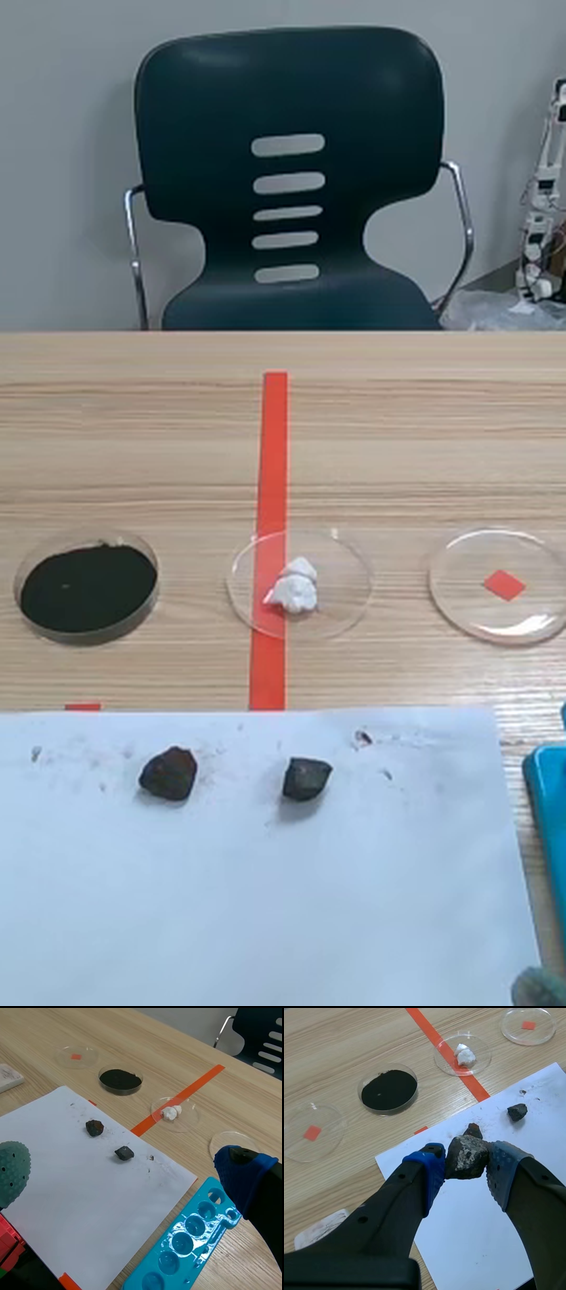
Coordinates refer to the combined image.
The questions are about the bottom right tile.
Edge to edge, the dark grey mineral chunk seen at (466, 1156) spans 2.6 cm.
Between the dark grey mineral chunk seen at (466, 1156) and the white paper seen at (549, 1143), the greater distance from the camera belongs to the white paper.
